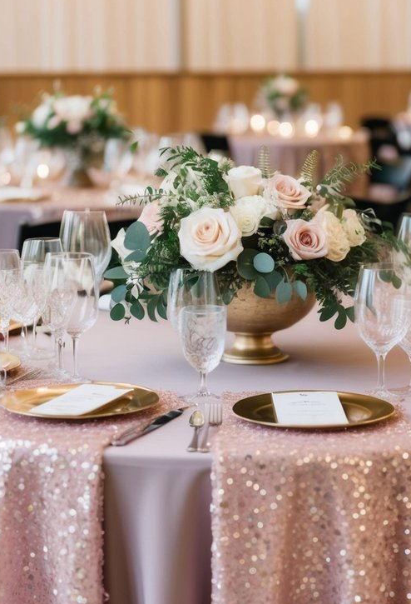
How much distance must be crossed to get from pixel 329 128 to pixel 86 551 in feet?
25.0

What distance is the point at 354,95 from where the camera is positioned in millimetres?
12698

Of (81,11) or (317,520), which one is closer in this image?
(317,520)

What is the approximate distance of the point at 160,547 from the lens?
161 centimetres

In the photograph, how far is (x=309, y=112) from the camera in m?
9.32

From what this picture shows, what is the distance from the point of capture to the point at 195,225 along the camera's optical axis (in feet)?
6.26

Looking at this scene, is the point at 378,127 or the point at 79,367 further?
the point at 378,127

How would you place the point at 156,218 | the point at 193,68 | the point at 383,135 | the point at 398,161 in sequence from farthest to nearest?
the point at 193,68 > the point at 383,135 > the point at 398,161 > the point at 156,218

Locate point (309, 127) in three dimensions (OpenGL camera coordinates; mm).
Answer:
(816, 1369, -8908)

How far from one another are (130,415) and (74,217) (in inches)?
26.2

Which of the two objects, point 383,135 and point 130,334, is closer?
point 130,334

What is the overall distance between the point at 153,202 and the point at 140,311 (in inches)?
7.9

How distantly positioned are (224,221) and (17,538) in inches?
24.4

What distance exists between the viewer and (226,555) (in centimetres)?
156

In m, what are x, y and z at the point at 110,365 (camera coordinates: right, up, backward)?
(-0.18, -0.12, -2.14)

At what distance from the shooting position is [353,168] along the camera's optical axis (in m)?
2.08

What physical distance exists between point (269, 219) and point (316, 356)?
0.35 m

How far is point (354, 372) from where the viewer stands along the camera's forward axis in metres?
2.06

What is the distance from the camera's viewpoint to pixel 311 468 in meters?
1.56

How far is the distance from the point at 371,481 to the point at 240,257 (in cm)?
55

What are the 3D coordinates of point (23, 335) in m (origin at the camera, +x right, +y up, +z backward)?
(-0.36, -0.07, -2.24)

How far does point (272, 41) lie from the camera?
501 inches

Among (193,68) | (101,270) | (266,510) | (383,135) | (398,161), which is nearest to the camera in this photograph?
(266,510)
